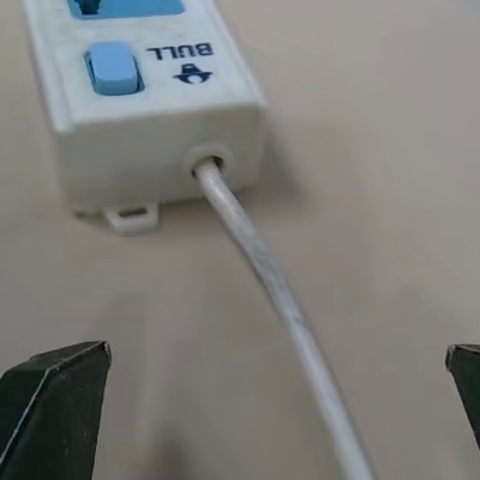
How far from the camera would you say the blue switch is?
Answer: 15 cm.
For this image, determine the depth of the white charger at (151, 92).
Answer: 15 cm.
